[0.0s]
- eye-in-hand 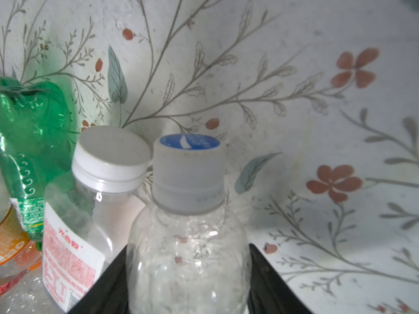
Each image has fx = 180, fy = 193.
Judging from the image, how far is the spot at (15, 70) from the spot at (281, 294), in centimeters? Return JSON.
{"estimate_cm": 24.3}
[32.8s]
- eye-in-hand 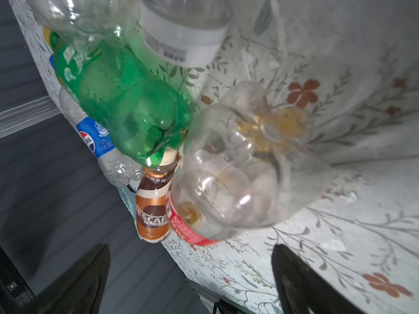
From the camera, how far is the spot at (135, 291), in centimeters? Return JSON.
{"estimate_cm": 52.0}
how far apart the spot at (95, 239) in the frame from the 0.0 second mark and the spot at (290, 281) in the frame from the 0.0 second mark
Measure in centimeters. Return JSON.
{"estimate_cm": 11.8}
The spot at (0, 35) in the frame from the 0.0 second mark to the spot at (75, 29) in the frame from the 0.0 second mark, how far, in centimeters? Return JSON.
{"estimate_cm": 9.6}
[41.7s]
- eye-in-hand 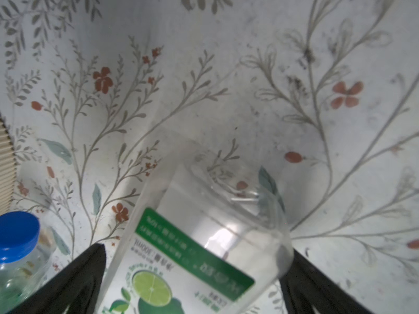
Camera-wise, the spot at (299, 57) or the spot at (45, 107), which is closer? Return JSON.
{"estimate": "spot at (299, 57)"}
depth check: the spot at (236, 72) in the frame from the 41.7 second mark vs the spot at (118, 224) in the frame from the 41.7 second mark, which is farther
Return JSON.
{"estimate": "spot at (118, 224) in the frame from the 41.7 second mark"}
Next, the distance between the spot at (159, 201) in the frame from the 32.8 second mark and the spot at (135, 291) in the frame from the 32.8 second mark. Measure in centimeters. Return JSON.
{"estimate_cm": 49.1}
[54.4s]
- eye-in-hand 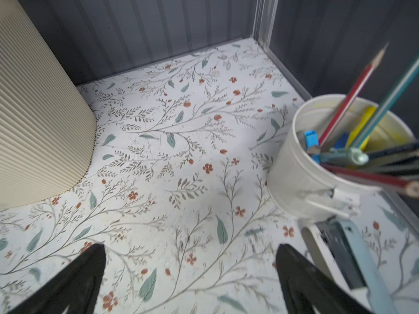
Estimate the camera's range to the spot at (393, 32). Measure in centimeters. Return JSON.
{"estimate_cm": 24.7}
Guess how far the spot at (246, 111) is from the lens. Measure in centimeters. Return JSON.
{"estimate_cm": 34.6}
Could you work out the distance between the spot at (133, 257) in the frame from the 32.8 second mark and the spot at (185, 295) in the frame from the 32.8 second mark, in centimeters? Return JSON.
{"estimate_cm": 20.7}
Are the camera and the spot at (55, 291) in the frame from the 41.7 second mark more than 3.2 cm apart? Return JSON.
{"estimate": true}
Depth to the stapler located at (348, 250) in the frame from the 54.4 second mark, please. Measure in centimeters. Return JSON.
{"estimate_cm": 20.8}
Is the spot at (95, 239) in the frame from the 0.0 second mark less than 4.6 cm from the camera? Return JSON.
{"estimate": false}
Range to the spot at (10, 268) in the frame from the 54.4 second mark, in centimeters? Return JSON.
{"estimate_cm": 22.6}
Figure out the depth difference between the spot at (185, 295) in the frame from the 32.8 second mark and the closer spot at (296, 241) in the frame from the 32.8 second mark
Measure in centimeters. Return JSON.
{"estimate_cm": 43.2}
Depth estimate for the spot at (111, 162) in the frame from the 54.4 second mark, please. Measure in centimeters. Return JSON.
{"estimate_cm": 30.6}
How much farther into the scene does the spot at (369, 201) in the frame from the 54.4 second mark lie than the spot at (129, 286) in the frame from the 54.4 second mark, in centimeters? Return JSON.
{"estimate_cm": 4.0}
